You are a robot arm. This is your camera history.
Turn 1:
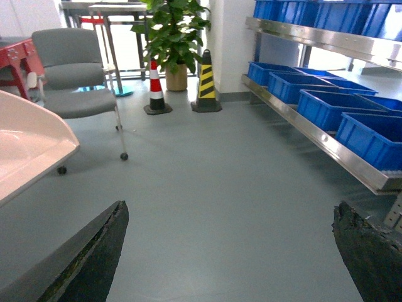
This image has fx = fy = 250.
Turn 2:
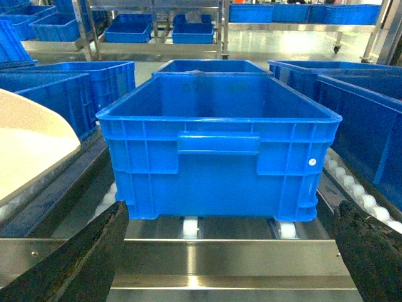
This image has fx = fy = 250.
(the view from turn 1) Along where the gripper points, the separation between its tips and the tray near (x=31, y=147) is 0.165 m.
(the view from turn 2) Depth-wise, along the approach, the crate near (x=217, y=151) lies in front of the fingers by 0.200 m.
